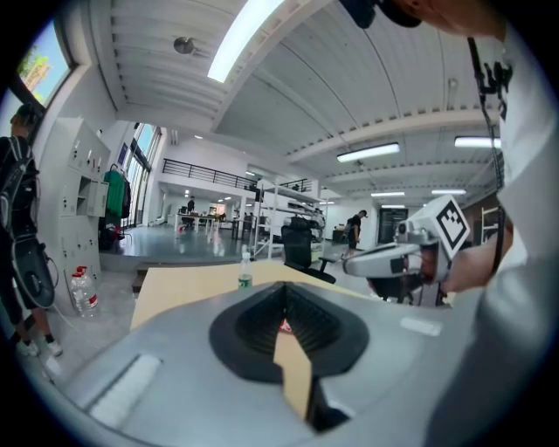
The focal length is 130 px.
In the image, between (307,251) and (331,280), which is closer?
(331,280)

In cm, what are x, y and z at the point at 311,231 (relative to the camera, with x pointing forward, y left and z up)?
(177.7, -42.9, -17.6)

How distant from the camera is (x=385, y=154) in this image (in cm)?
230.2

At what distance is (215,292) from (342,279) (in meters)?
2.652

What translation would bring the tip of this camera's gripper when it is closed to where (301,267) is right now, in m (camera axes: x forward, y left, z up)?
(1.106, -0.200, -0.416)

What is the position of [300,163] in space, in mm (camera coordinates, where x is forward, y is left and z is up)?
(3482, -576, 1542)

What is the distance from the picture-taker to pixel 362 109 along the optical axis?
53.76 inches

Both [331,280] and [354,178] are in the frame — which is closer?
[331,280]

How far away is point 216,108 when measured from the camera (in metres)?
1.654

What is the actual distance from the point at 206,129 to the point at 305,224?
236.2 cm

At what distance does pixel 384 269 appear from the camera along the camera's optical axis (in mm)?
143

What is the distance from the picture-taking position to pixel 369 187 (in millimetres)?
4465

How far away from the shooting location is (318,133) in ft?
7.021

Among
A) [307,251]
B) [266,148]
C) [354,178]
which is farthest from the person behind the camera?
[354,178]

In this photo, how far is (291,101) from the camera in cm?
148.5

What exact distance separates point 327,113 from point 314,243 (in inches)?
113.32

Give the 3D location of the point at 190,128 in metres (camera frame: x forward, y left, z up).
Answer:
(1.767, 1.554, 1.575)

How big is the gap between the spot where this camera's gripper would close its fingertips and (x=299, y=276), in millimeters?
885

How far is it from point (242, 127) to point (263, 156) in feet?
2.760

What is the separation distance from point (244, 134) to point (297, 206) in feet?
6.300

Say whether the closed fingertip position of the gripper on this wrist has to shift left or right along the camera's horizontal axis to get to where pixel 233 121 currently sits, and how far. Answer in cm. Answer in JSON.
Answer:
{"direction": "left", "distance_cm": 84.2}

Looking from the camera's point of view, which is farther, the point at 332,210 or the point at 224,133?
the point at 332,210

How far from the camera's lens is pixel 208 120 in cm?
187.3

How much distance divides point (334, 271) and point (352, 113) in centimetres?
318.9

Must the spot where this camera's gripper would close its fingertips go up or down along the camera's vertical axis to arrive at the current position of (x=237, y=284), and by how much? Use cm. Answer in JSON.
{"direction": "down", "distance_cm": 32.7}

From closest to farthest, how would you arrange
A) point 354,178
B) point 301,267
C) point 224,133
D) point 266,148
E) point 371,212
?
point 301,267 → point 224,133 → point 266,148 → point 354,178 → point 371,212

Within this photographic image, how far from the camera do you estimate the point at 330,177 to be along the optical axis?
13.582 feet
